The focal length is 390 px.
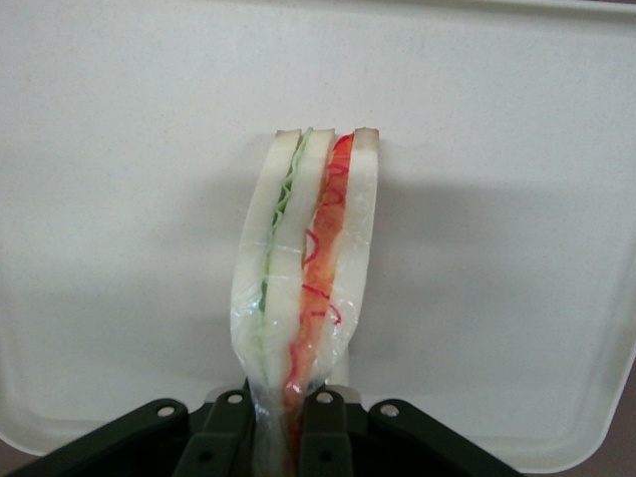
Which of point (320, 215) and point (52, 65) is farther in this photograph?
point (52, 65)

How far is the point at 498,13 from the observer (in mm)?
177

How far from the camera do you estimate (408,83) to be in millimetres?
187

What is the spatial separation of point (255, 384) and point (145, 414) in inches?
1.28

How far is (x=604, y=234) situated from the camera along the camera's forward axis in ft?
0.688

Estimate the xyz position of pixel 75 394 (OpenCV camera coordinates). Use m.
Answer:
(-0.149, 0.096, 0.237)

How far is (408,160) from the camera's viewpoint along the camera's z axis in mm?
198

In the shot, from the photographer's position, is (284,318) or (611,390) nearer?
(284,318)

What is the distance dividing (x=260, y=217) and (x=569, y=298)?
0.617 feet

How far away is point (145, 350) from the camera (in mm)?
229

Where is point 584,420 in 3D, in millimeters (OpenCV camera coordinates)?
(171, 117, 246)

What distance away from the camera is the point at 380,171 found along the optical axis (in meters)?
0.199

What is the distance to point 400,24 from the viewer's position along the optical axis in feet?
0.587

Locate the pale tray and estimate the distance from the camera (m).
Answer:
(118, 198), 0.202 m

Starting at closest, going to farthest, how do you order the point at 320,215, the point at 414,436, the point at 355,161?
1. the point at 414,436
2. the point at 320,215
3. the point at 355,161

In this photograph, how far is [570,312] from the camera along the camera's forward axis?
22.4 cm

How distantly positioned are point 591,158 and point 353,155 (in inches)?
5.05

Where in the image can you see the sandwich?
(303, 270)

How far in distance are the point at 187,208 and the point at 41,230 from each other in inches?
3.12
